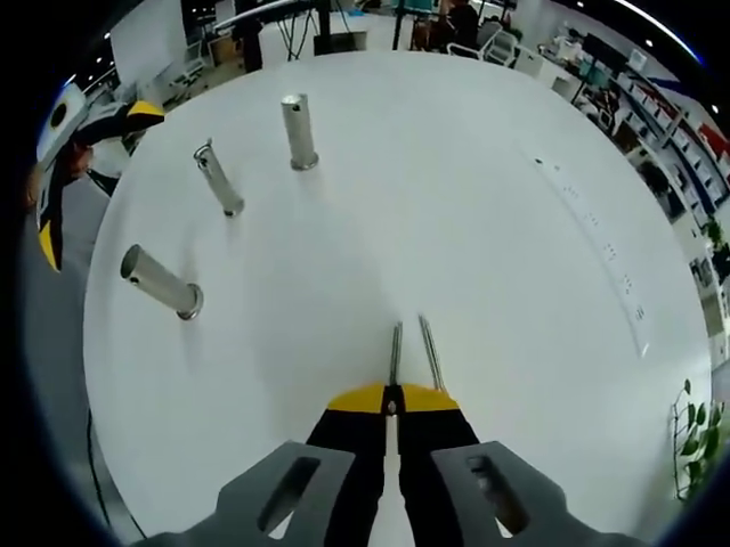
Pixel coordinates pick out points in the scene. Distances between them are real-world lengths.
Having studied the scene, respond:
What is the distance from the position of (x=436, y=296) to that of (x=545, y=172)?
225mm

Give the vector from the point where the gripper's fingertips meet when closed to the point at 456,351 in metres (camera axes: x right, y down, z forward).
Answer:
(0.041, -0.019, 0.008)

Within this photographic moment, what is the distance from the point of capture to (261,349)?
4.95 inches

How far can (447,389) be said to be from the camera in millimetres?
124

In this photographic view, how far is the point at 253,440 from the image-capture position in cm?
10.3

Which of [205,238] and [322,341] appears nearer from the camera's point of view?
[322,341]

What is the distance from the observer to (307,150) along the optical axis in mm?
172

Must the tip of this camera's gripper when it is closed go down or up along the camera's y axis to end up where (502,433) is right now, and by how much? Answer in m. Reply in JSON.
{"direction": "down", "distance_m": 0.034}

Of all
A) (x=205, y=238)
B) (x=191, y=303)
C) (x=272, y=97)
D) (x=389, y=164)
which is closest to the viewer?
(x=191, y=303)

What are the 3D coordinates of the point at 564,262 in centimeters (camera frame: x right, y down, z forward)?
(16.1, -1.4, 16.7)

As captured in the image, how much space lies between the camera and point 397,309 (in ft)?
0.465

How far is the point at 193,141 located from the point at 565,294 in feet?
1.467

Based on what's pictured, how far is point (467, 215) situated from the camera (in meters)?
0.175

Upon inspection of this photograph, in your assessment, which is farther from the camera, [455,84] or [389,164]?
[455,84]

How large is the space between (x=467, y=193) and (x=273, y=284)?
16.6 centimetres

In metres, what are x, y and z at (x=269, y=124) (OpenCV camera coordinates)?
(-0.127, -0.178, 0.216)

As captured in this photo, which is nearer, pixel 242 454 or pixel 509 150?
pixel 242 454

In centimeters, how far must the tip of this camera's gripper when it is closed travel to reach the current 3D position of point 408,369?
1.6

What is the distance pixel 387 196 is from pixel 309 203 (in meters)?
0.059

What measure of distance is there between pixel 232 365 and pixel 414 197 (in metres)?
0.173

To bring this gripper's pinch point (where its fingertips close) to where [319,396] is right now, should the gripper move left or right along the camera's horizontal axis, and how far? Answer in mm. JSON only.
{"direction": "left", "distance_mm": 37}

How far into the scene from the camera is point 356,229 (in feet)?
0.533

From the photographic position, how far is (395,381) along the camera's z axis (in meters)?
0.124

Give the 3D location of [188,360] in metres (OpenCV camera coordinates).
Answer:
(-0.127, 0.054, 0.116)

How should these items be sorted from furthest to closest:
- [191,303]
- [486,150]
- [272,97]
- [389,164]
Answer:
[272,97] > [486,150] > [389,164] > [191,303]

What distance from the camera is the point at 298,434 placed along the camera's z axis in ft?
0.355

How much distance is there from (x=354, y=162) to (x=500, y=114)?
0.869ft
